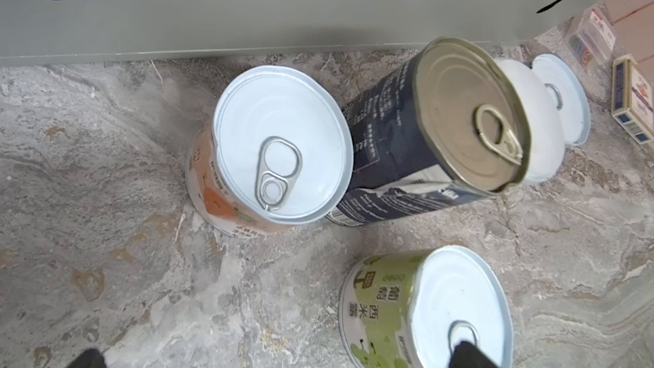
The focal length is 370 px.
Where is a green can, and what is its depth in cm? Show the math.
Pixel: (427, 301)
Edges: (341, 336), (509, 313)
Span in the image = √((509 − 341)² + (336 − 313)²) = 170 px
True span ≈ 9.6 cm
Depth = focal length × true span ÷ span in the image = 370 × 9.6 ÷ 170 = 20.9 cm
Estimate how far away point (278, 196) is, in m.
0.173
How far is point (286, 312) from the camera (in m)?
0.223
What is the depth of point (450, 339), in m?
0.192
